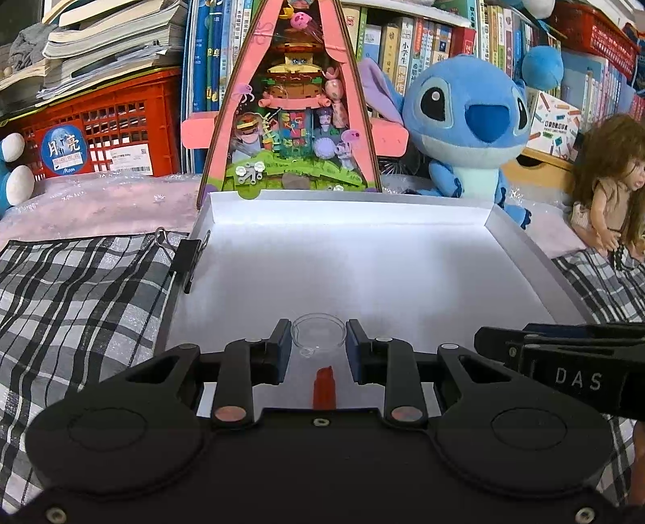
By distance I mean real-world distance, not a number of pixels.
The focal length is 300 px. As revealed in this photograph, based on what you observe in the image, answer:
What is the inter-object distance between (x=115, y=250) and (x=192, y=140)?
0.13 meters

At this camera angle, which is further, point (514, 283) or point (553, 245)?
point (553, 245)

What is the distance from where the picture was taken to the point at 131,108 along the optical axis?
0.28 metres

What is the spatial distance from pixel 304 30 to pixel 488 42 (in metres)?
0.32

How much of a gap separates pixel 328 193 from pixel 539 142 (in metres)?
0.36

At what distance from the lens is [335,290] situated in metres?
0.21

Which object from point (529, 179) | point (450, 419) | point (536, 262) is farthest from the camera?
point (529, 179)

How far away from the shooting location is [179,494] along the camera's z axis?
0.03 metres

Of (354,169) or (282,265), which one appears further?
(354,169)

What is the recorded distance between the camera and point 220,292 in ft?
0.64

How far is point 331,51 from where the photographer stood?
0.19 meters

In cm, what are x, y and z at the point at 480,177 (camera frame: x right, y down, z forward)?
(16.9, -8.0, 27.9)

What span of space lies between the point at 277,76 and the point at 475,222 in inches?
9.68

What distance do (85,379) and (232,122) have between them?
222 millimetres

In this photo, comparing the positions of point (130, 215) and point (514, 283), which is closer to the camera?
point (514, 283)

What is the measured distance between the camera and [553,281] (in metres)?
0.21

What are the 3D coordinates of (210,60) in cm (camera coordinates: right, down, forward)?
(-12.5, -21.9, 27.4)

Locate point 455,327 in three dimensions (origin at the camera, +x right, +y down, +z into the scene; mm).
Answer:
(94, 51, 191)

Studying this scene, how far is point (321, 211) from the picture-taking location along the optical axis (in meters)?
0.27

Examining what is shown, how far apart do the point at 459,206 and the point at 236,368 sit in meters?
0.28

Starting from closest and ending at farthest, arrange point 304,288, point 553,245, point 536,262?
point 304,288, point 536,262, point 553,245

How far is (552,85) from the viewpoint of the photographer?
0.29 m

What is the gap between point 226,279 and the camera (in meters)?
0.20
